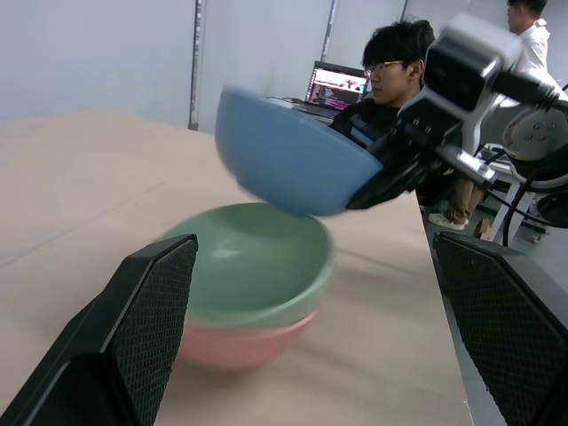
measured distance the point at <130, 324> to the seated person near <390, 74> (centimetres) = 111.4
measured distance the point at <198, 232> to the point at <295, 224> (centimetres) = 7.7
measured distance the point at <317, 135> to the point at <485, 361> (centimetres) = 16.4
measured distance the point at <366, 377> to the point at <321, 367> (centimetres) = 3.4
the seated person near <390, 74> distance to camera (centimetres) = 102.8
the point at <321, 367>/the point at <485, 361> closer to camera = point at <485, 361>
